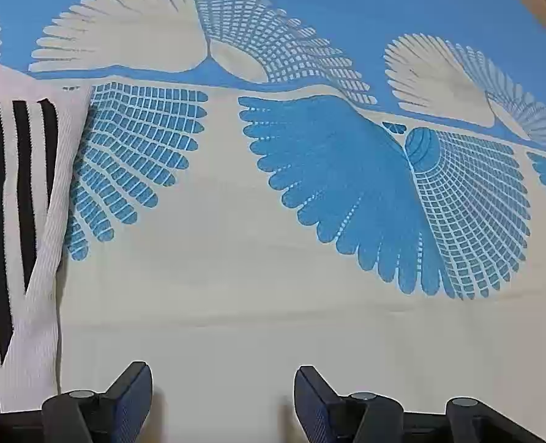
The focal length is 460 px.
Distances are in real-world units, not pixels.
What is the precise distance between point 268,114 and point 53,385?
217 millimetres

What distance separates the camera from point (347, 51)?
1.275 feet

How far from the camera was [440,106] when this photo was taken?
1.267 feet

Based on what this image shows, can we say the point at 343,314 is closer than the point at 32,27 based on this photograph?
Yes

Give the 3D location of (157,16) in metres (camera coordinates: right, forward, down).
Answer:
(-0.091, 0.343, -0.172)

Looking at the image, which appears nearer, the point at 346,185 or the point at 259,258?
the point at 259,258

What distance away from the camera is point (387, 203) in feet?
0.965

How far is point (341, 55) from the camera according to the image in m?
0.381

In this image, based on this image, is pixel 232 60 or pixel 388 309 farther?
pixel 232 60

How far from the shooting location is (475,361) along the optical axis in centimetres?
24.8

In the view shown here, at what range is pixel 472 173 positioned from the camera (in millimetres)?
346

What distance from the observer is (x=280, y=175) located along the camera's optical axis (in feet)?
0.917

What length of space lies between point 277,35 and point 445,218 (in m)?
0.204

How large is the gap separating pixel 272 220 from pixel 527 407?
0.202 meters

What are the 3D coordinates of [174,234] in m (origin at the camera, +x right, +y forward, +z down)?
(-0.051, 0.236, 0.006)

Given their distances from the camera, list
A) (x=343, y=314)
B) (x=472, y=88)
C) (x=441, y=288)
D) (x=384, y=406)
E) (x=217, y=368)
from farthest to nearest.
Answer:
(x=472, y=88)
(x=441, y=288)
(x=343, y=314)
(x=217, y=368)
(x=384, y=406)

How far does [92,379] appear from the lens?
0.595ft

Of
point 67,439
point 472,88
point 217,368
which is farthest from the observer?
point 472,88

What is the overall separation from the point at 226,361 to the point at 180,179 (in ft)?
0.352

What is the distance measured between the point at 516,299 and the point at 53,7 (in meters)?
0.423

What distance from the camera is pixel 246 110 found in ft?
0.995

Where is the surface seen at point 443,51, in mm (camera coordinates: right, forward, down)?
(190, 458, -191)

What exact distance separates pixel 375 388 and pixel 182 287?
111mm
